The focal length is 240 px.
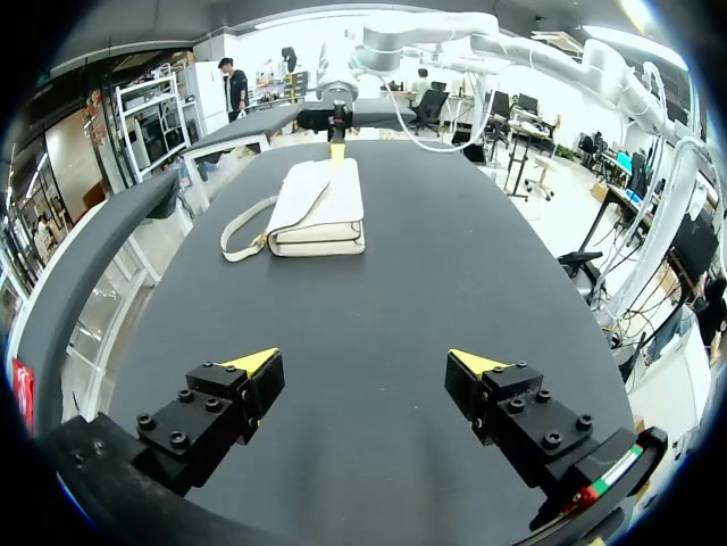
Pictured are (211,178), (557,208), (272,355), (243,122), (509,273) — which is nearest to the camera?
(272,355)

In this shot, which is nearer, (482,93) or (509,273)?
(509,273)

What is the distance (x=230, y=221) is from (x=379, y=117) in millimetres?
1334

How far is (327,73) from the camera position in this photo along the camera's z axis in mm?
415

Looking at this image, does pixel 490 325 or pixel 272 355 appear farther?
pixel 490 325

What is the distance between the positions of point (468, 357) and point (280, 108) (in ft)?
9.818

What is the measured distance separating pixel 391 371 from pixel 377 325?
2.21 inches

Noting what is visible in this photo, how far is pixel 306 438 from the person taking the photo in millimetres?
176

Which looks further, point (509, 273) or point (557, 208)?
point (557, 208)

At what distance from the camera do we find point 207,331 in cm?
25.5

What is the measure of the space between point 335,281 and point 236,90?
15.530ft

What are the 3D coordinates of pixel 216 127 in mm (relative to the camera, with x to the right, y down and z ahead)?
(-2957, -2884, 3544)

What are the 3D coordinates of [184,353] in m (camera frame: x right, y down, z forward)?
(-0.226, 0.104, 0.230)

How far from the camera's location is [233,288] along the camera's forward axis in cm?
30.7

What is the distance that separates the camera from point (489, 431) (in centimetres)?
6.3

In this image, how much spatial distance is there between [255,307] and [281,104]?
19.075ft

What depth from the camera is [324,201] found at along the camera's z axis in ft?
1.136

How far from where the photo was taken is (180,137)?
2.750 metres

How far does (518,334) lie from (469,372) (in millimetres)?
218

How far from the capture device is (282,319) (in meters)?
0.271

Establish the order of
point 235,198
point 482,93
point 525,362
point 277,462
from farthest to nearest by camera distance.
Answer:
point 482,93 → point 235,198 → point 525,362 → point 277,462

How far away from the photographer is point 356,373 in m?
0.224

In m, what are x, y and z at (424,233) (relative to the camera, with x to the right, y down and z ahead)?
(0.100, -0.061, 0.381)
